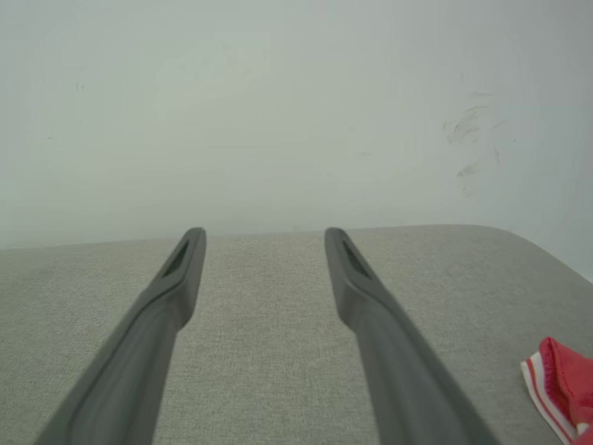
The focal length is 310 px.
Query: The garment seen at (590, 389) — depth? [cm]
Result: Its depth is about 21.1 cm.
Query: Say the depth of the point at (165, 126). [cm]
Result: Maybe 57.7 cm.
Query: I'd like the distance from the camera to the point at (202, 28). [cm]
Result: Its depth is about 51.0 cm.
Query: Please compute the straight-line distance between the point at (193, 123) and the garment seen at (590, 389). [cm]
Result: Roughly 62.3 cm in a straight line.
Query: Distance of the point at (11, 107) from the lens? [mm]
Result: The point at (11, 107) sits about 543 mm away.
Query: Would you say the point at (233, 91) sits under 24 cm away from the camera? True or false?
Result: False
